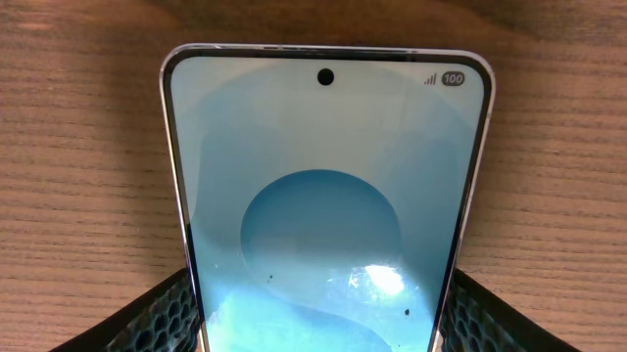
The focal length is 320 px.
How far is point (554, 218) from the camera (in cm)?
8.7
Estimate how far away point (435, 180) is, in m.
0.073
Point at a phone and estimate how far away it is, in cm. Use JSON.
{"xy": [327, 135], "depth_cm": 7.0}
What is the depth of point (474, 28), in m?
0.069
